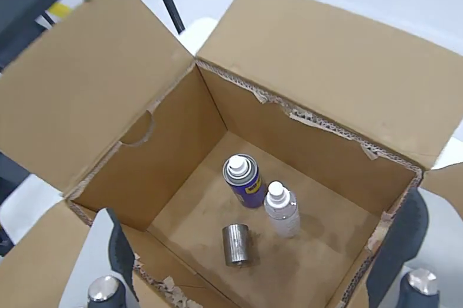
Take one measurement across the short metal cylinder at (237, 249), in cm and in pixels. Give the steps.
True size ≈ 5.6 cm
Edges: (235, 223), (239, 266)
Apparent size = √((239 − 235)² + (266 − 223)²) = 43 px
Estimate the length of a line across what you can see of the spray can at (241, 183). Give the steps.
True size ≈ 4.0 cm
Edges: (231, 188), (260, 174)
Apparent size = √((260 − 231)² + (188 − 174)²) = 32 px
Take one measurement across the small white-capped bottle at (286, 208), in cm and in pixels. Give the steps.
True size ≈ 3.5 cm
Edges: (266, 212), (298, 206)
Apparent size = √((298 − 266)² + (212 − 206)²) = 33 px
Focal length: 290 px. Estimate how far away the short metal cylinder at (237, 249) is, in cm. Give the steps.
Depth = focal length × true size ÷ apparent size = 290 × 5.6 ÷ 43 = 37.8 cm
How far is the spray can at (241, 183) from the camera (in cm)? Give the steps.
Depth = focal length × true size ÷ apparent size = 290 × 4.0 ÷ 32 = 36.2 cm
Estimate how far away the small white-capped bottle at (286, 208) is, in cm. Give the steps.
Depth = focal length × true size ÷ apparent size = 290 × 3.5 ÷ 33 = 30.8 cm
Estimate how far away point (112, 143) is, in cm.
32.8
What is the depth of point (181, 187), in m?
0.461
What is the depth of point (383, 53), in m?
0.293
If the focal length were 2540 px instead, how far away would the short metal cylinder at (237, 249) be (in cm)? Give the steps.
Depth = focal length × true size ÷ apparent size = 2540 × 5.6 ÷ 43 = 330.8 cm
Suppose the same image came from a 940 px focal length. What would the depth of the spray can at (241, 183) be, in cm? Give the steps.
Depth = focal length × true size ÷ apparent size = 940 × 4.0 ÷ 32 = 117.5 cm
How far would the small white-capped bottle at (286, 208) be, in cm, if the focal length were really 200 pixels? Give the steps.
Depth = focal length × true size ÷ apparent size = 200 × 3.5 ÷ 33 = 21.2 cm
